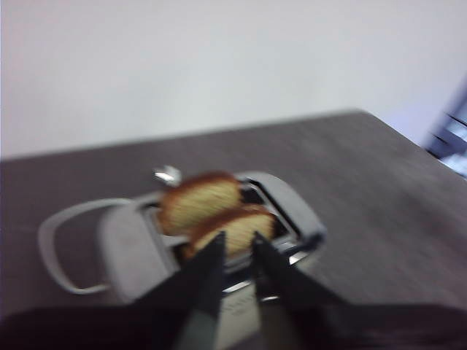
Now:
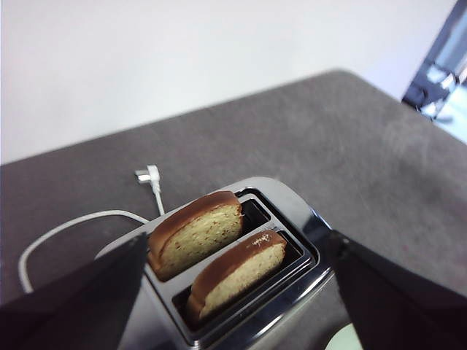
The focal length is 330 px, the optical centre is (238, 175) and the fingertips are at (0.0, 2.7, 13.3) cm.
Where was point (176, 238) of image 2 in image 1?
[179, 200]
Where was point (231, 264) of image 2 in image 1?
[219, 220]
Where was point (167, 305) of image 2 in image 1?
[162, 248]
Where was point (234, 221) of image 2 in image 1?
[234, 201]
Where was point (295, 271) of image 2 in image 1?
[280, 243]
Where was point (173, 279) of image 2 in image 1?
[175, 236]
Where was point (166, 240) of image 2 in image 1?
[172, 200]
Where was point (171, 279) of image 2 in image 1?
[174, 236]
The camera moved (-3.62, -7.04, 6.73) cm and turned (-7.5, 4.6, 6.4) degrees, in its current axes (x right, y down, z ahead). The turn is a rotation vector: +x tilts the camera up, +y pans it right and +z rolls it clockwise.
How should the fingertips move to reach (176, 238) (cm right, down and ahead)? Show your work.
In image 1: (179, 200)
Lens distortion: small
Corrected for the turn = (179, 200) rotated by (7.5, -4.6, -6.4) degrees = (152, 165)
Parallax in y = 165 − 238 = -73 px
Pixels from centre = 165 − 175 = -10 px
Depth = (focal length × move down − pixels from centre × move ahead) / parallax = (330 × (-7.04) − (-10) × 6.73) / (-73) = (-2323.2 − (-67.3)) / (-73) = -2255.9 / (-73) = 30.9 cm
Right of the camera = (x − centre x) × depth / focal length = (176 − 238) × 30.9 / 330 = -5.8 cm
Down from the camera = (y − centre y) × depth / focal length = (238 − 175) × 30.9 / 330 = 5.9 cm
From the fingertips = (right, down, depth) − fingertips = (-5.8, 5.9, 30.9) − (0.0, 2.7, 13.3) = (-5.8, 3.2, 17.6) cm
Would the fingertips close on that exact spot? no
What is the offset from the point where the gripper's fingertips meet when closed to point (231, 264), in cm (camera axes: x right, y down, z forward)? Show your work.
In image 1: (219, 220)
Lens distortion: small
Corrected for the turn = (219, 220) rotated by (7.5, -4.6, -6.4) degrees = (195, 180)
Parallax in y = 180 − 264 = -84 px
Pixels from centre = 180 − 175 = 5 px
Depth = (focal length × move down − pixels from centre × move ahead) / parallax = (330 × (-7.04) − 5 × 6.73) / (-84) = (-2323.2 − 33.65) / (-84) = -2356.85 / (-84) = 28.1 cm
Right of the camera = (x − centre x) × depth / focal length = (231 − 238) × 28.1 / 330 = -0.6 cm
Down from the camera = (y − centre y) × depth / focal length = (264 − 175) × 28.1 / 330 = 7.6 cm
From the fingertips = (right, down, depth) − fingertips = (-0.6, 7.6, 28.1) − (0.0, 2.7, 13.3) = (-0.6, 4.9, 14.8) cm
Would the fingertips close on that exact spot? no
